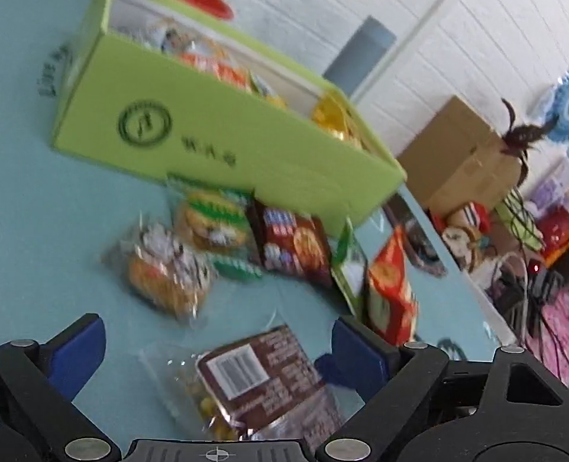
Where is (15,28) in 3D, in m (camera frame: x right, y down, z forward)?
(-0.247, -0.192, 0.325)

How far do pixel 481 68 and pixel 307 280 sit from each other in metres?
0.863

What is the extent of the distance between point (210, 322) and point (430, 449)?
20.1 centimetres

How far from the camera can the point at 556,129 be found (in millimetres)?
1196

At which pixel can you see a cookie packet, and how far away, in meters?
[166, 267], 0.221 meters

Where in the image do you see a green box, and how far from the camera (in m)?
[213, 131], 0.289 m

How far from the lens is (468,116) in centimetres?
93.6

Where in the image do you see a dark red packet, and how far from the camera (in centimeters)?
(291, 240), 32.1 centimeters

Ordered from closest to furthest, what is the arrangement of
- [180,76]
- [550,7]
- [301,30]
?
[180,76] < [301,30] < [550,7]

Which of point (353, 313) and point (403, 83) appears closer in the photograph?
point (353, 313)

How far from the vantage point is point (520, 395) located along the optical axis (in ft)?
0.277

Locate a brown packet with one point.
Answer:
(260,390)

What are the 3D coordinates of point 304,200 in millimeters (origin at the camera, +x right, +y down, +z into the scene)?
(17, -25, 367)

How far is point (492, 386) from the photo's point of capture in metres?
0.080

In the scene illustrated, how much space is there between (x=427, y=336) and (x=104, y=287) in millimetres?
325

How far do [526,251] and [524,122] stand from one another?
0.367 metres

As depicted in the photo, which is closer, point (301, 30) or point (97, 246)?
point (97, 246)

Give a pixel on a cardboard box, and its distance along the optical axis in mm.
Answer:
(455,148), 947 mm

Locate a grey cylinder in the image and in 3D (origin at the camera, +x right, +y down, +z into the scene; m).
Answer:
(361, 47), at (0.127, -0.284, 0.644)

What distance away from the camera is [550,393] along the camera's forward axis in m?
0.075

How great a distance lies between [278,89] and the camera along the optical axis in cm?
46.2

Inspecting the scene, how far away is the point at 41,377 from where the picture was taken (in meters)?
0.076

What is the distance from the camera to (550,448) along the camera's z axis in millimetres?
58
